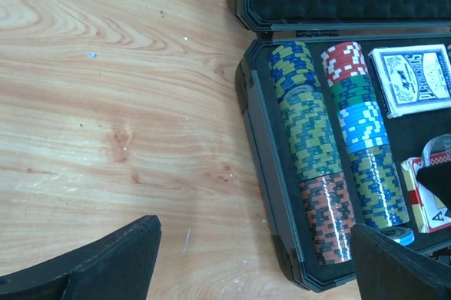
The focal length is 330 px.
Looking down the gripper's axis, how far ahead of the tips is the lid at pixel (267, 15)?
Around 20.5 cm
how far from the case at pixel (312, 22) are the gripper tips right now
Around 22.3 cm
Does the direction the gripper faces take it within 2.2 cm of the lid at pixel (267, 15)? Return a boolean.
True
